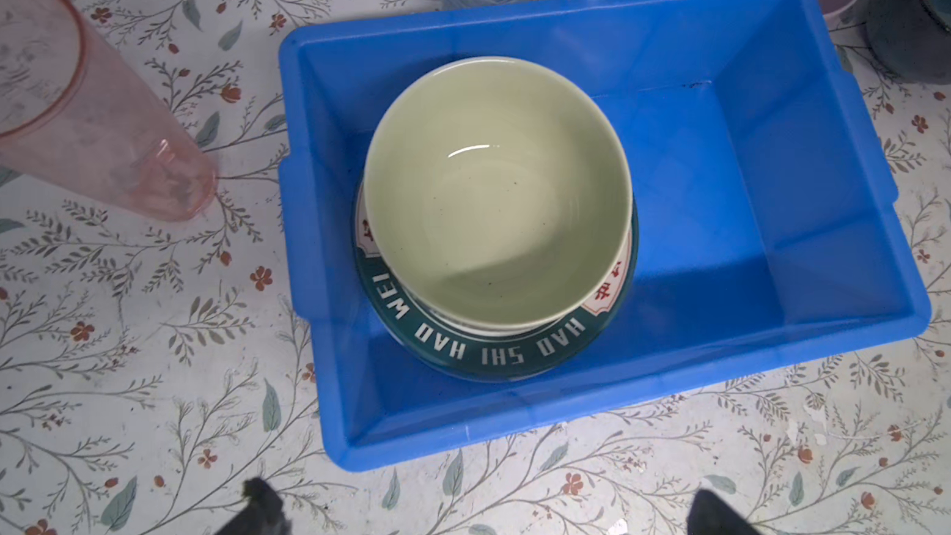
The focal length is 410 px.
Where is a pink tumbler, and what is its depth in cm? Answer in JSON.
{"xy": [68, 138], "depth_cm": 20.0}
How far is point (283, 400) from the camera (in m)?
0.30
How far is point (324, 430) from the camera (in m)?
0.21
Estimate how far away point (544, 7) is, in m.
0.27
